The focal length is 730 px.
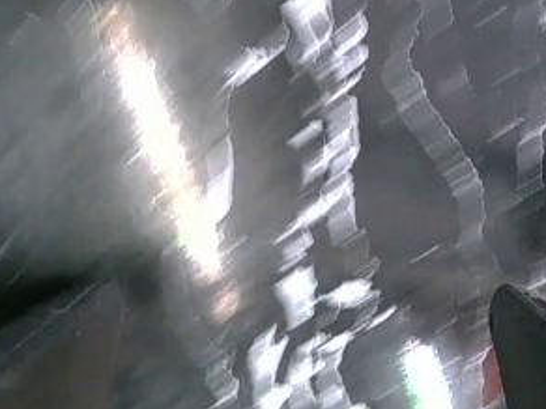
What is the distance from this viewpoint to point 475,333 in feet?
0.809

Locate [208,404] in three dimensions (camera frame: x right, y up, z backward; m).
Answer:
(-0.015, -0.047, -0.173)

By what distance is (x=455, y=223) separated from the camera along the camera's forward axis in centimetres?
23.4

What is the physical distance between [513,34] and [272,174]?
0.394 ft

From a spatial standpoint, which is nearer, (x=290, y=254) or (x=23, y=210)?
(x=23, y=210)

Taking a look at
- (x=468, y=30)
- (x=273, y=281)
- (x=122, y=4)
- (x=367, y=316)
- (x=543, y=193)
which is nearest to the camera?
(x=122, y=4)

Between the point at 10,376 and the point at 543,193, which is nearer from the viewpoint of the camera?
the point at 10,376

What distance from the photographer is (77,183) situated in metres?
0.148

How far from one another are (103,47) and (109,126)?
0.052 feet

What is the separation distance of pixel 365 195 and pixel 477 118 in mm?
60

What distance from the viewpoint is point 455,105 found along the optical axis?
230 mm

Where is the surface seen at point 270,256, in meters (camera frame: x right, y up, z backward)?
(-0.001, -0.013, -0.183)

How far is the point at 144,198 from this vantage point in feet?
0.521

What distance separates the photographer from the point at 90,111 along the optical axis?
14.9 centimetres

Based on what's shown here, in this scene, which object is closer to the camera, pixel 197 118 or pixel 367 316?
pixel 197 118

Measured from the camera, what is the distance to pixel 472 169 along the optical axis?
23.9 cm

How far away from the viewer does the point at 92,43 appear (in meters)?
0.149

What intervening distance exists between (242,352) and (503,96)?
0.440 feet

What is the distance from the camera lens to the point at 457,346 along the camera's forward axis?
23.9cm

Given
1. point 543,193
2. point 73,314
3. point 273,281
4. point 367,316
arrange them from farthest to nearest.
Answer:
point 543,193 → point 367,316 → point 273,281 → point 73,314

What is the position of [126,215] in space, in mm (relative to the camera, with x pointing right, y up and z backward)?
(-31, -2, -156)

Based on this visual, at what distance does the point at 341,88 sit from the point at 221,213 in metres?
0.051
